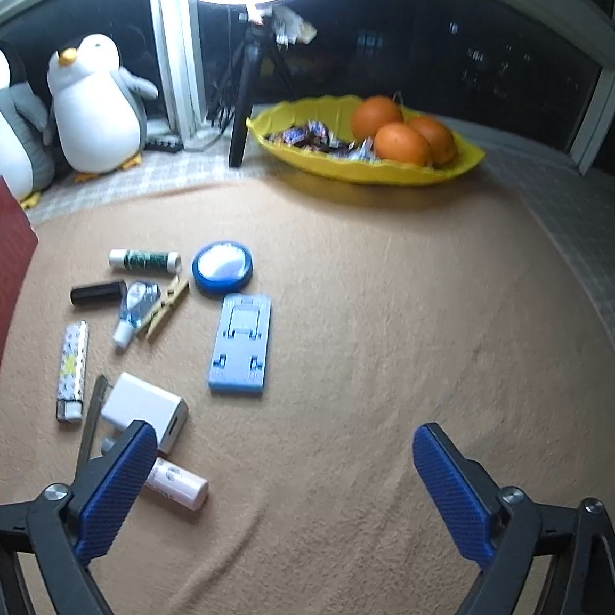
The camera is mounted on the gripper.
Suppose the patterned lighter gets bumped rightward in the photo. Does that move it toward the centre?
yes
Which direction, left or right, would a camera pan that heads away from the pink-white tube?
right
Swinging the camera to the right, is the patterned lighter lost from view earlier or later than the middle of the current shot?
earlier
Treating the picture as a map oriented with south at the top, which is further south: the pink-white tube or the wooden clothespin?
the wooden clothespin
